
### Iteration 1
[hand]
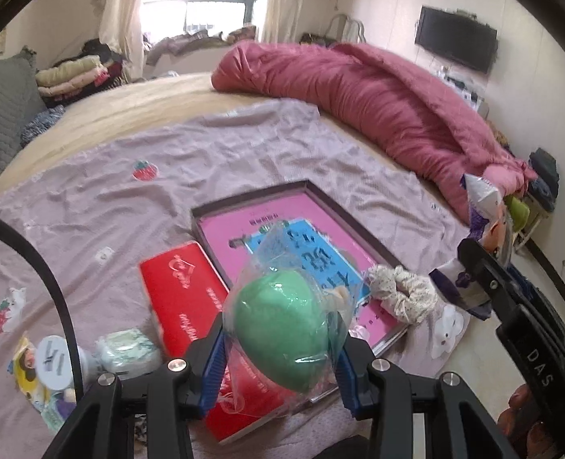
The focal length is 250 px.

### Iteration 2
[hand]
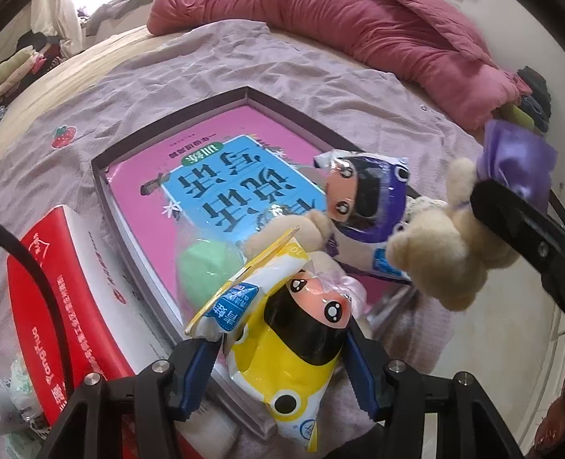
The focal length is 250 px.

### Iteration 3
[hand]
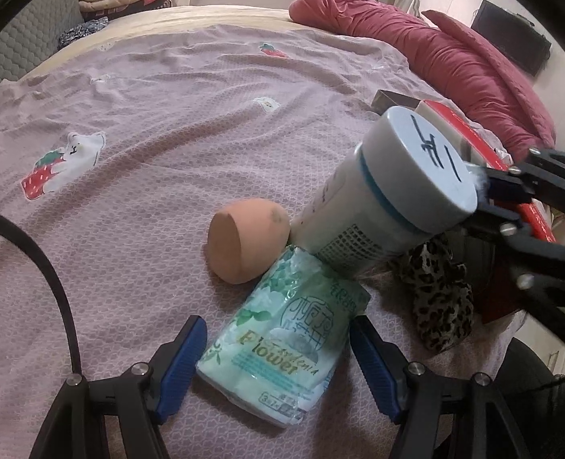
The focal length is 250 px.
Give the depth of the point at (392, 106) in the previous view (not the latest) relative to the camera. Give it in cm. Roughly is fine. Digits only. 34

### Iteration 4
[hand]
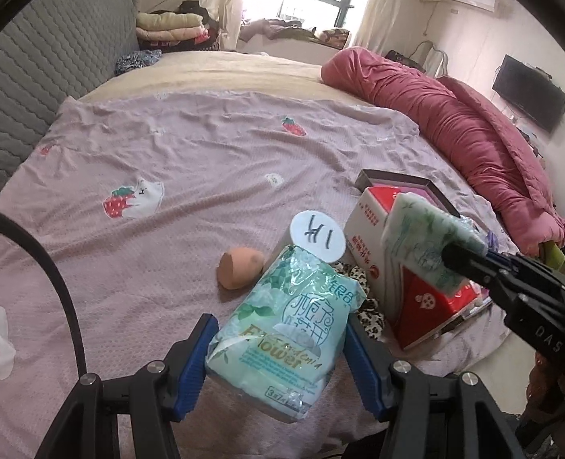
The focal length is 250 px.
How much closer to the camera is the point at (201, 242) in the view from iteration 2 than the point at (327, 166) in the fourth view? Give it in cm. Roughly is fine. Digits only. 33
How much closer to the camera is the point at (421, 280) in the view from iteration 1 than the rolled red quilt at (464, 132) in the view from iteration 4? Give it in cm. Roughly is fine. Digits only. 41
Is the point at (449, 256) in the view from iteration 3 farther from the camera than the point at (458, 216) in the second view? yes
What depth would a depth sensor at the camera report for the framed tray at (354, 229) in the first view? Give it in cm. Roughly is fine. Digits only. 40
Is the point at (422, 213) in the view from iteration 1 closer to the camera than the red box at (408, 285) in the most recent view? no
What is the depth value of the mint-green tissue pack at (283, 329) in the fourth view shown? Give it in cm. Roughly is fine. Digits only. 10
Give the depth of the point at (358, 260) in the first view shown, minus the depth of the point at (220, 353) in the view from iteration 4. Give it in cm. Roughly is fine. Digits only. 28
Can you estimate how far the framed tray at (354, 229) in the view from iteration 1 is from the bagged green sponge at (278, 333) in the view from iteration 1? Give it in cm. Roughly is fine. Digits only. 33
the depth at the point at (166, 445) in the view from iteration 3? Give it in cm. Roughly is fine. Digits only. 7
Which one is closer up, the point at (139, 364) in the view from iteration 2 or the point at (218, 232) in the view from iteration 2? point at (139, 364) in the view from iteration 2
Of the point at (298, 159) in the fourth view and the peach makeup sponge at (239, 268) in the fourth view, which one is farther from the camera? point at (298, 159) in the fourth view
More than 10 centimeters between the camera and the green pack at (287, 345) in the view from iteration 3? no
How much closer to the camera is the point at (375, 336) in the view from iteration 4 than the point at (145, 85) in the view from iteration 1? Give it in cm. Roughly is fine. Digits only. 96
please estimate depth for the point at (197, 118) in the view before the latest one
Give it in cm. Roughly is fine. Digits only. 20
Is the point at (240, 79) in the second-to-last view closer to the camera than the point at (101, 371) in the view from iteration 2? no
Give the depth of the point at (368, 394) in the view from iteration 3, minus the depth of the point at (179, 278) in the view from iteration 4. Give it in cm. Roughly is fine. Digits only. -13
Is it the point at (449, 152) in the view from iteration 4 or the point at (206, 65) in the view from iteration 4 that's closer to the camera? point at (449, 152) in the view from iteration 4
